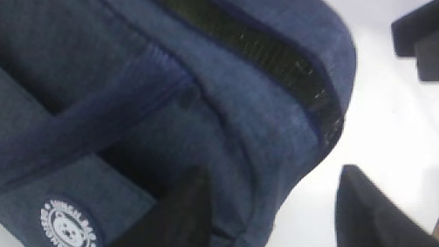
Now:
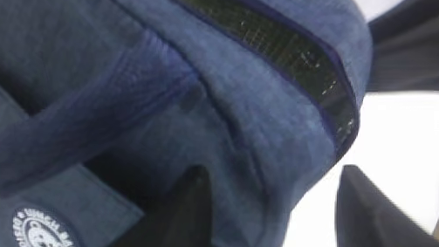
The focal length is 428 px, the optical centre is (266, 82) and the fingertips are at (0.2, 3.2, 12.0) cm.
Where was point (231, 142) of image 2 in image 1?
[222, 132]
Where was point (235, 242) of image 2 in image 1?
[232, 221]
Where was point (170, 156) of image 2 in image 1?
[176, 149]
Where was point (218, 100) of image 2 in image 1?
[210, 98]
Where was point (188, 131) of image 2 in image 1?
[188, 125]
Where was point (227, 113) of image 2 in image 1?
[217, 108]
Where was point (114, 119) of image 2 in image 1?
[124, 114]
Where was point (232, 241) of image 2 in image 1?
[229, 220]
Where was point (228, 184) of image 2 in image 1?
[219, 170]
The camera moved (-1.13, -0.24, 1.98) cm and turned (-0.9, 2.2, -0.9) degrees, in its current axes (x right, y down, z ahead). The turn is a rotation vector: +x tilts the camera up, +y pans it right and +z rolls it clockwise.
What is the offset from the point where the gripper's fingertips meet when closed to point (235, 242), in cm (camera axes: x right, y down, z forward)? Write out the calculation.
Same point in image 1: (232, 221)
Lens distortion: small
Corrected for the turn = (232, 221) rotated by (0.9, -2.2, 0.9) degrees = (213, 213)
Disparity in y = 213 - 242 = -29 px
Pixels from centre = 213 - 82 = 131 px
Depth = (focal length * move down - pixels from centre * move ahead) / disparity = (428 * (-0.24) - 131 * 1.98) / (-29) = (-102.72 - 259.38) / (-29) = -362.1 / (-29) = 12.5 cm
Right of the camera = (x - centre x) * depth / focal length = (235 - 266) * 12.5 / 428 = -0.9 cm
Down from the camera = (y - centre y) * depth / focal length = (242 - 82) * 12.5 / 428 = 4.7 cm
From the fingertips = (right, down, depth) - fingertips = (-0.9, 4.7, 12.5) - (0.2, 3.2, 12.0) = (-1.1, 1.5, 0.5) cm
Would the fingertips close on that exact spot? maybe
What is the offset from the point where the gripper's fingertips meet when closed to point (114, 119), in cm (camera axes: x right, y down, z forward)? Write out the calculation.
Same point in image 1: (124, 114)
Lens distortion: small
Corrected for the turn = (124, 114) rotated by (0.9, -2.2, 0.9) degrees = (105, 105)
Disparity in y = 105 - 119 = -14 px
Pixels from centre = 105 - 82 = 23 px
Depth = (focal length * move down - pixels from centre * move ahead) / disparity = (428 * (-0.24) - 23 * 1.98) / (-14) = (-102.72 - 45.54) / (-14) = -148.26 / (-14) = 10.6 cm
Right of the camera = (x - centre x) * depth / focal length = (114 - 266) * 10.6 / 428 = -3.8 cm
Down from the camera = (y - centre y) * depth / focal length = (119 - 82) * 10.6 / 428 = 0.9 cm
From the fingertips = (right, down, depth) - fingertips = (-3.8, 0.9, 10.6) - (0.2, 3.2, 12.0) = (-4.0, -2.3, -1.4) cm
Would the fingertips close on that exact spot? no
